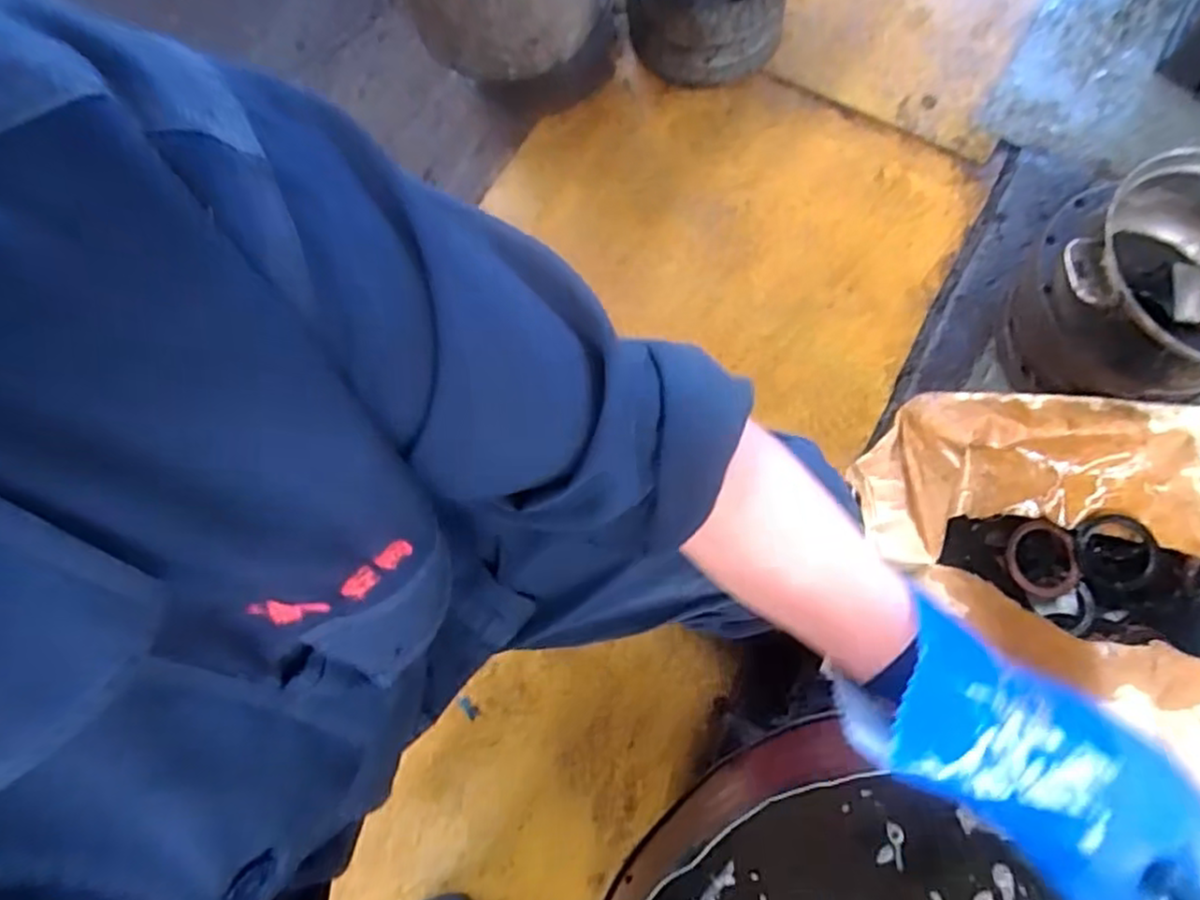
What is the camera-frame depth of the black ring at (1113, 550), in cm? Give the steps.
Edges: (1074, 549), (1161, 549)
True size across the line of sight ≈ 10.1 cm
Apparent size = 1161 - 1074 = 87 px
Focal length ≈ 680 px
Depth = focal length · true size / apparent size = 680 · 10.1 / 87 = 78.9 cm
